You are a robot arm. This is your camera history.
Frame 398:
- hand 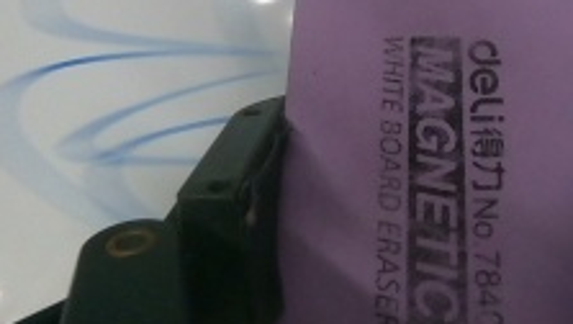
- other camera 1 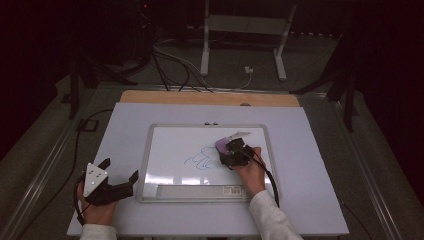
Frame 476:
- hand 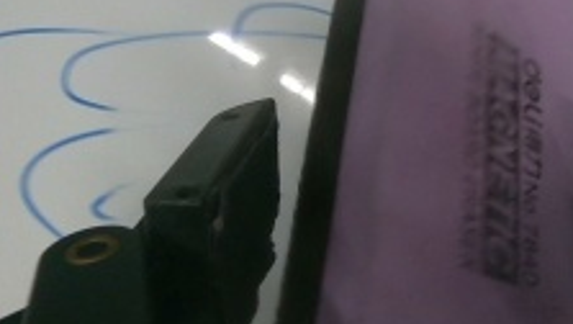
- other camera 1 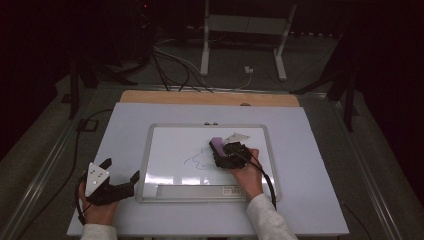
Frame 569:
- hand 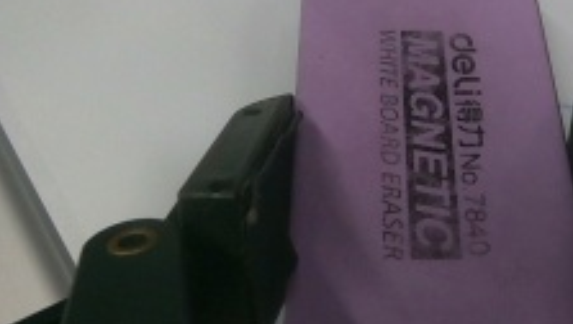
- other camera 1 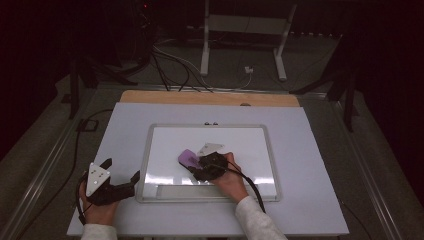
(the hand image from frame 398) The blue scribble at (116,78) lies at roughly 13.0 cm from the camera.
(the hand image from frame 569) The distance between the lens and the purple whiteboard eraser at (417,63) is 9.0 cm.
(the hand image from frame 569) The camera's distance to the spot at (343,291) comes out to 7.9 cm.
